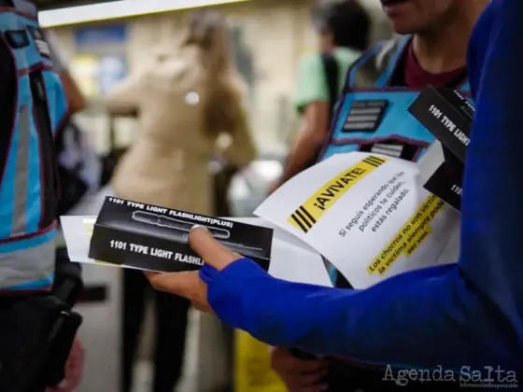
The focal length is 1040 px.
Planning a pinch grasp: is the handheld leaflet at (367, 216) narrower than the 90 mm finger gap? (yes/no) No.
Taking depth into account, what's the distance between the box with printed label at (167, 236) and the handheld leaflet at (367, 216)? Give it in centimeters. 18.4 cm.
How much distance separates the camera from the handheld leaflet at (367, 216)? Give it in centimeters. 95.0 cm.
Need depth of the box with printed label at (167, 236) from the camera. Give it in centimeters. 94.6 cm.
